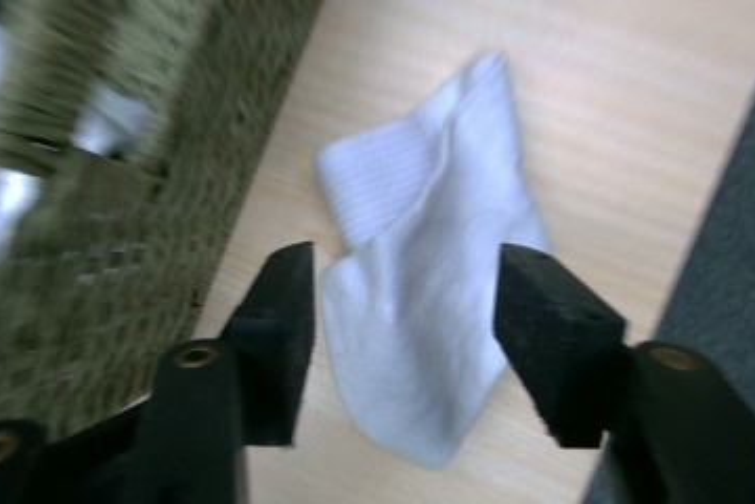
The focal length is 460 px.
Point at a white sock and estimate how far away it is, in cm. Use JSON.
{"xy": [426, 194], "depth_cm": 16.4}
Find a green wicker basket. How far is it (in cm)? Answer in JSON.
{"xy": [51, 324], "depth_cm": 11.2}
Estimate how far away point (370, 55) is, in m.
0.188
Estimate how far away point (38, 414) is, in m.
0.121
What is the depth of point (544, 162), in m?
0.181
